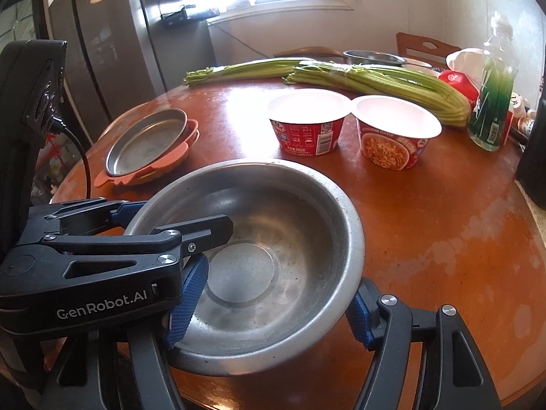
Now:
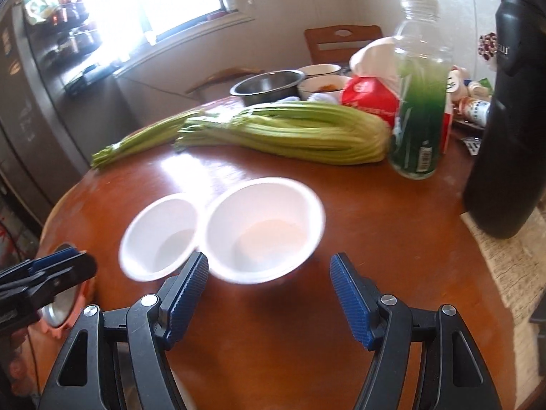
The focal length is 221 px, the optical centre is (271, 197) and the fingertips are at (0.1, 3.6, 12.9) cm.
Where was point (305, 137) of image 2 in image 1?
[412, 91]
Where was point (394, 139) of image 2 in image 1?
[474, 114]
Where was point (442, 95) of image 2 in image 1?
[508, 94]
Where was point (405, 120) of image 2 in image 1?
[484, 101]
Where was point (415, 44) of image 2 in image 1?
[496, 51]
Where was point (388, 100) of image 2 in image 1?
[471, 91]
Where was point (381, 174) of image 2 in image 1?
[460, 138]
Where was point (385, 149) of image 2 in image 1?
[467, 119]
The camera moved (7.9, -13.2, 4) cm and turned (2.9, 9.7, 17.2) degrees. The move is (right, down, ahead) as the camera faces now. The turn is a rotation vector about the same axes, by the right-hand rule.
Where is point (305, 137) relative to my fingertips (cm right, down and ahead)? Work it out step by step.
In image 1: (412, 91)
Lens distortion: too large to triangulate
Estimated depth: about 27.2 cm
Right of the camera: about 4.4 cm
Down from the camera: about -7.7 cm
From the fingertips = (right, down, depth) - fingertips = (4.4, -7.7, 27.2) - (0.1, 3.6, 12.9) = (4.3, -11.3, 14.3) cm
Would the fingertips close on that exact spot? no
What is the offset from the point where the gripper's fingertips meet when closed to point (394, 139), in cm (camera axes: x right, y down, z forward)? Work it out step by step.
In image 1: (474, 114)
Lens distortion: too large to triangulate
Estimated depth: about 23.4 cm
Right of the camera: about 15.2 cm
Down from the camera: about -7.1 cm
From the fingertips = (right, down, depth) - fingertips = (15.2, -7.1, 23.4) - (0.1, 3.6, 12.9) = (15.1, -10.7, 10.5) cm
Would the fingertips close on that exact spot? no
